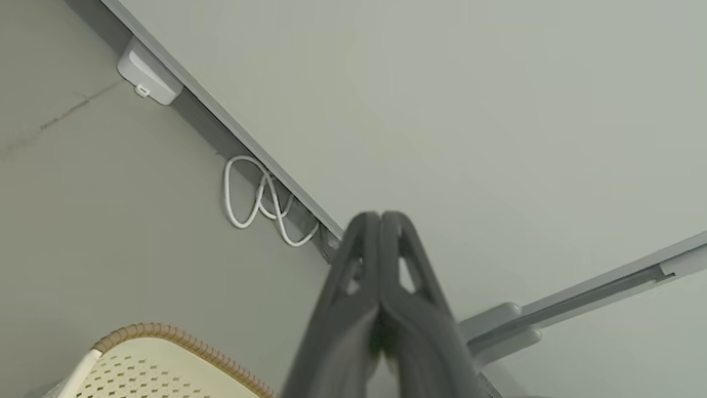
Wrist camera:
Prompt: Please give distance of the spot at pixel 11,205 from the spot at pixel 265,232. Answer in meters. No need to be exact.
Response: They're about 0.37 meters apart.

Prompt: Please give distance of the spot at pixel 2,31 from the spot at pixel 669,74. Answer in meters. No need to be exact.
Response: They're about 0.86 meters apart.

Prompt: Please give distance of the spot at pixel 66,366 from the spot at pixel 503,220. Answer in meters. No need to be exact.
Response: They're about 0.63 meters apart.

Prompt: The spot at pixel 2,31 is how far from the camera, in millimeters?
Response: The depth is 643 millimeters.

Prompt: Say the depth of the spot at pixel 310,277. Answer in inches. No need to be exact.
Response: Estimated at 35 inches.

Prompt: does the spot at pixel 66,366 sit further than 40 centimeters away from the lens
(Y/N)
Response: Y

